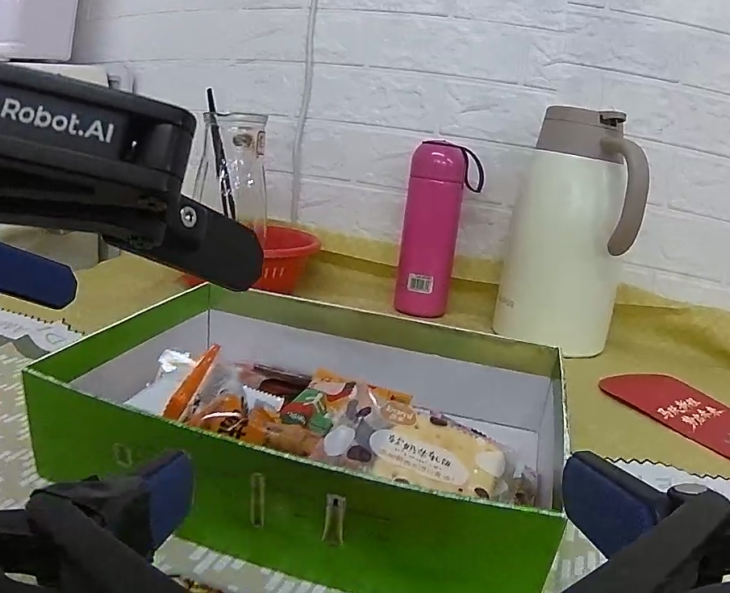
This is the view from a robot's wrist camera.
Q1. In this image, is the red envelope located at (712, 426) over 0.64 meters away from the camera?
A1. nope

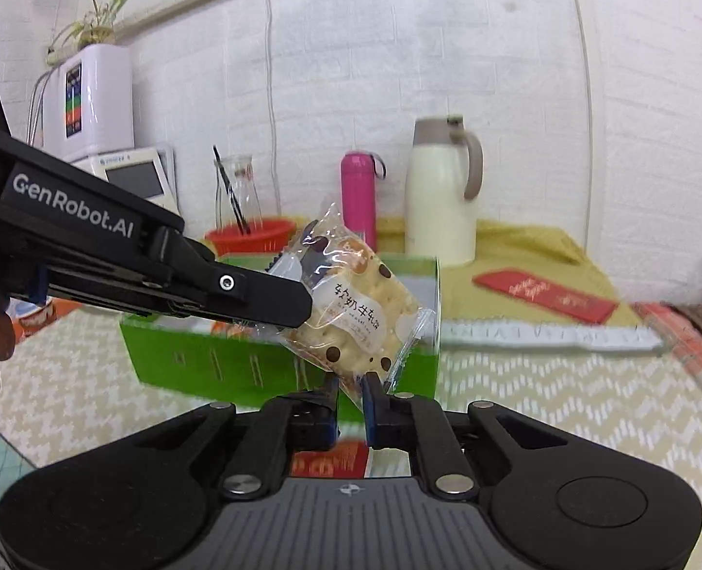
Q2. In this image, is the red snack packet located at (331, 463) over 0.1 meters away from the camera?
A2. yep

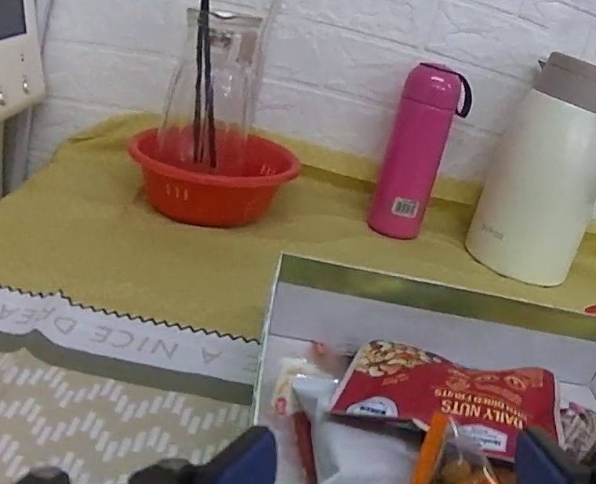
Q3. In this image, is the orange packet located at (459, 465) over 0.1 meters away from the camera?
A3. yep

